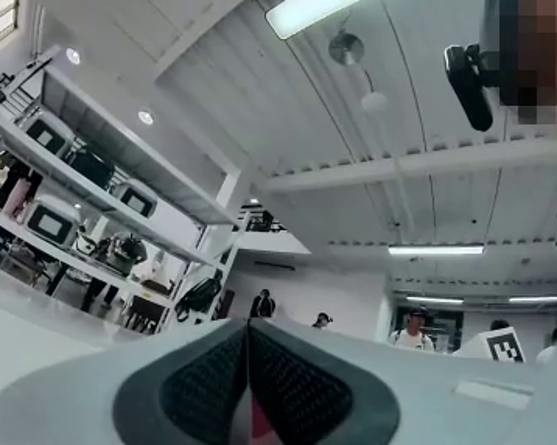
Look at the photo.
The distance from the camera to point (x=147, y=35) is 157 centimeters.
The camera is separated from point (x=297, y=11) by 102 centimeters.
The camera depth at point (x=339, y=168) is 263 centimeters.
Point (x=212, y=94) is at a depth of 214 centimeters.
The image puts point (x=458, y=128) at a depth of 177 centimeters.
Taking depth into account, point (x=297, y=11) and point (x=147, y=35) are 154 centimeters apart.
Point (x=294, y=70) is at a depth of 173 centimeters.
